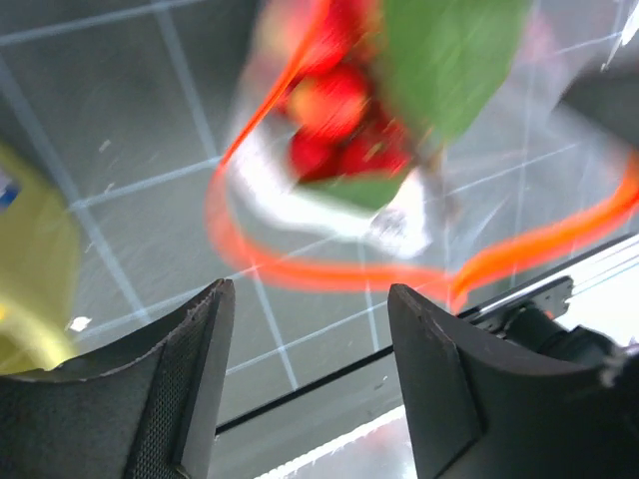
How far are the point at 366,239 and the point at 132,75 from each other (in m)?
0.247

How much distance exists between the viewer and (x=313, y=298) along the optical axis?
1.338 ft

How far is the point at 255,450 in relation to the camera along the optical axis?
1.569 feet

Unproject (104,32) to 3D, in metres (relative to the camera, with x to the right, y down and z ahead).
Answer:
(-0.137, -0.133, 0.246)

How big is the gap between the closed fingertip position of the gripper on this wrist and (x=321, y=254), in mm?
238

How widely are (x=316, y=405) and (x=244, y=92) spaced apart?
37.1 cm

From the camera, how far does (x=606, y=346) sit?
0.425m

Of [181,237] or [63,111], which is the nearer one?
[63,111]

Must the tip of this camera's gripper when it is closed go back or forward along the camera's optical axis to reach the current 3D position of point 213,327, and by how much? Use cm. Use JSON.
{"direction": "back", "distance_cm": 3.1}

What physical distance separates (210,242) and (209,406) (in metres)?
0.236

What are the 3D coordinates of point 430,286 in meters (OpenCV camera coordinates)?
(0.131, 0.054, 0.467)

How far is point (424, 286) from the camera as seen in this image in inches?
18.22

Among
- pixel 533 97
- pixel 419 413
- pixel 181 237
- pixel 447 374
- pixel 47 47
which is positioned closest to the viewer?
pixel 447 374

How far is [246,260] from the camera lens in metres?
0.358

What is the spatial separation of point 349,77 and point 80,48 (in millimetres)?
182

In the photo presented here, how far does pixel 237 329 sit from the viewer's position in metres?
0.390

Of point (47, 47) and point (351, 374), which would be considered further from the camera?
point (351, 374)

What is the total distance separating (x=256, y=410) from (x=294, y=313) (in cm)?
13.7

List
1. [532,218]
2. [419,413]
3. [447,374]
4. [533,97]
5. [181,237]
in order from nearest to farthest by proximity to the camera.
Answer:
[447,374] → [419,413] → [181,237] → [533,97] → [532,218]

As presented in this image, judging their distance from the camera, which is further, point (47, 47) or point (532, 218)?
point (532, 218)

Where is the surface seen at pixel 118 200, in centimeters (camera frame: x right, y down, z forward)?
(-15.3, -3.1, 29.5)

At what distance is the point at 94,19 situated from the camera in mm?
242

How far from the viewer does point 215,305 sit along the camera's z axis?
121 millimetres

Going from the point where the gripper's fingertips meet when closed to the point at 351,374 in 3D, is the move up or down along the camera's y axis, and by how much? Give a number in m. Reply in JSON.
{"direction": "down", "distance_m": 0.146}

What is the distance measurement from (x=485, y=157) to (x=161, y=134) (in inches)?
12.35

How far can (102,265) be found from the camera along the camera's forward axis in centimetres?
31.2

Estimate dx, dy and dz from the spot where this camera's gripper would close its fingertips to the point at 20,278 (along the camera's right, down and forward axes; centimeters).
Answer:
(-11.7, -0.3, 0.6)
